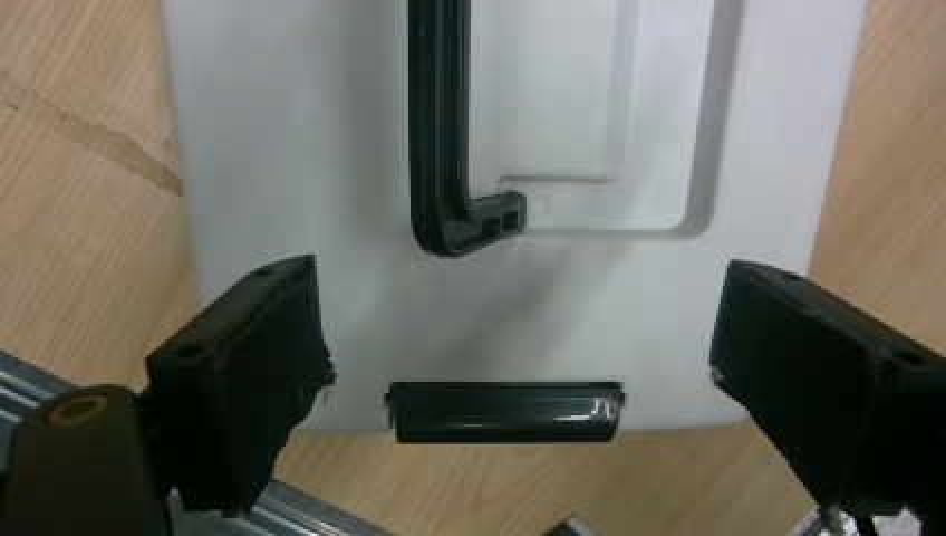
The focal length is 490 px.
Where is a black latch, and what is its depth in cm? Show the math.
Position in the image: (505, 409)
Edge pixels: (389, 413), (619, 413)
Apparent size = 619 - 389 = 230 px
Physical size ≈ 6.8 cm
Depth = focal length * physical size / apparent size = 490 * 6.8 / 230 = 14.5 cm
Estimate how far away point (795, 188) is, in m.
0.132
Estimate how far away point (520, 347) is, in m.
0.143
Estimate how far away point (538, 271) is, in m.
0.137
